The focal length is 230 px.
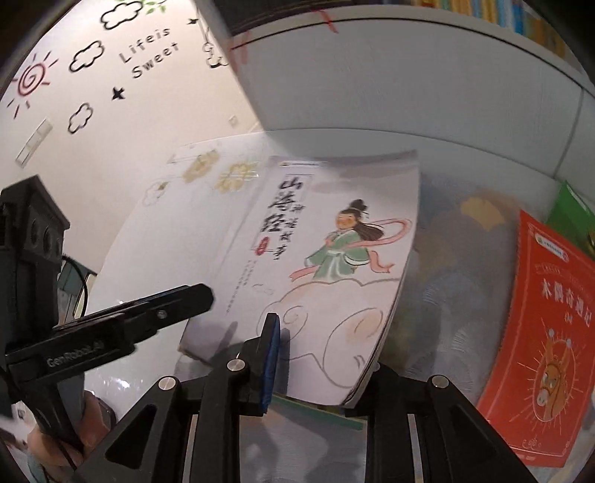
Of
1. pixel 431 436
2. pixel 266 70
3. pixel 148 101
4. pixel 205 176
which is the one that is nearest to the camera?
pixel 431 436

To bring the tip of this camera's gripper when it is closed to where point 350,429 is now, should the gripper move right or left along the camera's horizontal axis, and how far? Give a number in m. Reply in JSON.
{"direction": "right", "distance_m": 0.030}

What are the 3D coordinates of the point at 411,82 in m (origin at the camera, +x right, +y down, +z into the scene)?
(0.131, -0.207, 0.183)

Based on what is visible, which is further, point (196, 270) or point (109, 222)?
point (109, 222)

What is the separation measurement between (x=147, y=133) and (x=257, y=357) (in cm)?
135.9

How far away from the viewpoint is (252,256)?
7.66 inches

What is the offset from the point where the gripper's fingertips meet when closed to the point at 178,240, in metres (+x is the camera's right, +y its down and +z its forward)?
(-0.151, -0.061, 0.128)

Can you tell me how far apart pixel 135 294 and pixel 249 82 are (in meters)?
0.342

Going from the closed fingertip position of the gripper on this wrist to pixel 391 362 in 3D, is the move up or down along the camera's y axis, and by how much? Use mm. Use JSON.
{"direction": "down", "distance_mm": 26}

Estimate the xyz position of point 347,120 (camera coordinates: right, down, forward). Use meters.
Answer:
(0.068, -0.196, 0.276)

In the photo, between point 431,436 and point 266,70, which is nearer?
point 431,436

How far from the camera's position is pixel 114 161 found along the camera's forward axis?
80.1cm

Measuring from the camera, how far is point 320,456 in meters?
0.103

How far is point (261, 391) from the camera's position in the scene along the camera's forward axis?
0.069m

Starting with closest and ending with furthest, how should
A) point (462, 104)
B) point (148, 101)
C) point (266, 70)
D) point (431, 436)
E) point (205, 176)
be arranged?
point (431, 436) → point (462, 104) → point (266, 70) → point (205, 176) → point (148, 101)

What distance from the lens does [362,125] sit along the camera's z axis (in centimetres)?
27.2

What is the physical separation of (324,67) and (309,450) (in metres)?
0.374

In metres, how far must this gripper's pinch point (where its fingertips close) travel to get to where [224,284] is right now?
0.090

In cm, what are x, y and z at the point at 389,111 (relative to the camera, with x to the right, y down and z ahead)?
(11.6, -19.2, 23.5)

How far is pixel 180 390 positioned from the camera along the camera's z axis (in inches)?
2.57

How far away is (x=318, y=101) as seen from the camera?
0.264 m

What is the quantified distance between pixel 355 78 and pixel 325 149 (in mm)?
105

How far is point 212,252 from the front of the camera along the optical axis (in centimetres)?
22.2

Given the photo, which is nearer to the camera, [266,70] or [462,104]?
[462,104]

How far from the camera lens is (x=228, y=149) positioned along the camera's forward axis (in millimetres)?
332

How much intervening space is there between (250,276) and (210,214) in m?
0.120
